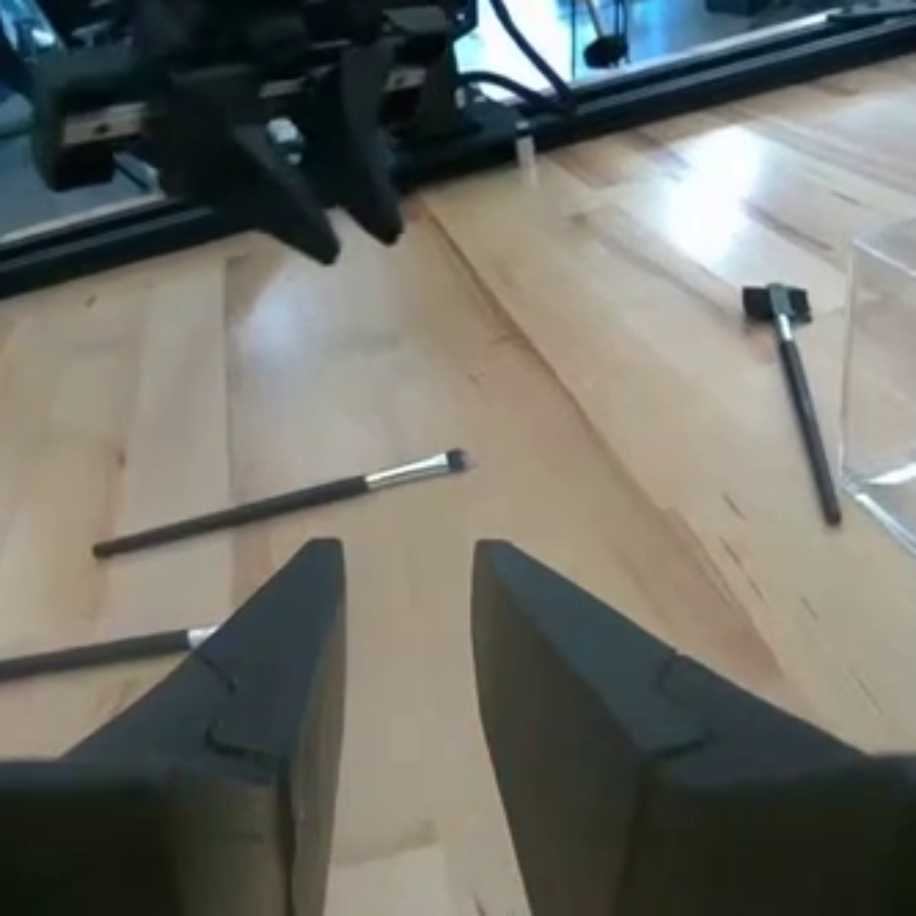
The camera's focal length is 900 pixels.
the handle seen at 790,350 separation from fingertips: 284 millimeters
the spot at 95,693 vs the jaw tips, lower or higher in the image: lower
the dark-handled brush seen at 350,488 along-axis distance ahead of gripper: 203 millimeters
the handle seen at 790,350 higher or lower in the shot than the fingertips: higher
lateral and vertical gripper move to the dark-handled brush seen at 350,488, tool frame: 2 millimeters left / 81 millimeters down
